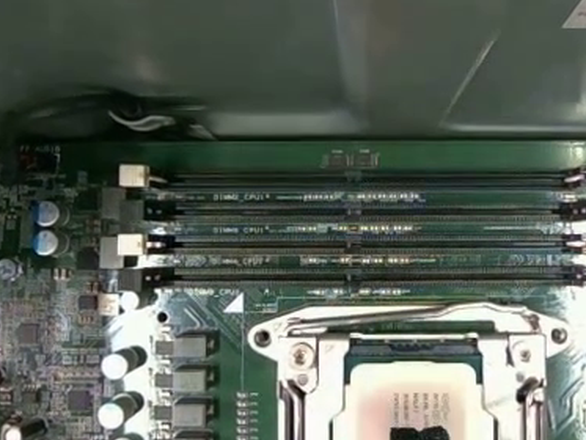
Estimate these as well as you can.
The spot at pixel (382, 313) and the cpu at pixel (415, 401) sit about 1 inch from each other.
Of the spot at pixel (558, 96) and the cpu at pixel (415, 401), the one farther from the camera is the cpu at pixel (415, 401).
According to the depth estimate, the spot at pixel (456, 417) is 7 inches from the camera.
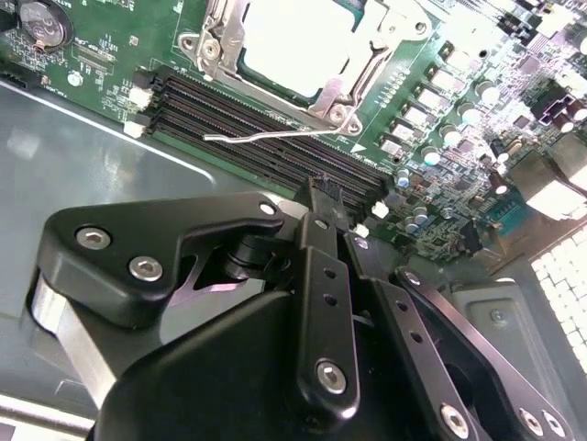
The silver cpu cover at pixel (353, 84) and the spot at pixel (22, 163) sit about 6 inches from each other.
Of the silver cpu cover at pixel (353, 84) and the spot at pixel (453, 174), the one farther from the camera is the spot at pixel (453, 174).
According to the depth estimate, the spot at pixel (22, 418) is 4 inches from the camera.
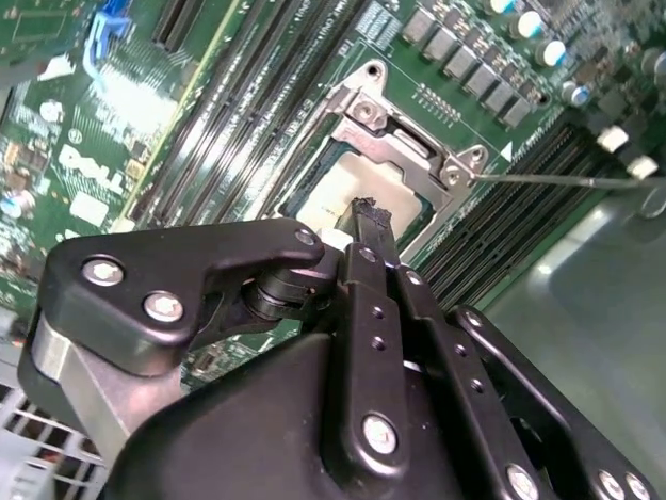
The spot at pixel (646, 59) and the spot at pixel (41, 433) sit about 13 inches from each other.
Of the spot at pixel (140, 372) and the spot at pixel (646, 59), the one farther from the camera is the spot at pixel (646, 59).
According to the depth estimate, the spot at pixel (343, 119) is 6 inches from the camera.
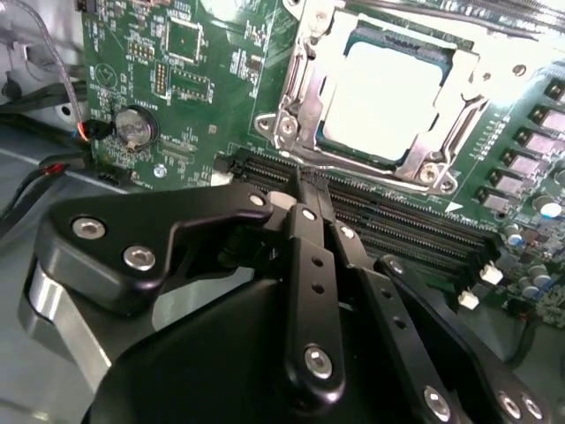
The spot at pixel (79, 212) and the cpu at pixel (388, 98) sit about 5 inches from each other.
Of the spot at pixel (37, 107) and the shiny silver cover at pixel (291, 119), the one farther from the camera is the spot at pixel (37, 107).
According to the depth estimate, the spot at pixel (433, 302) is 4 inches from the camera.
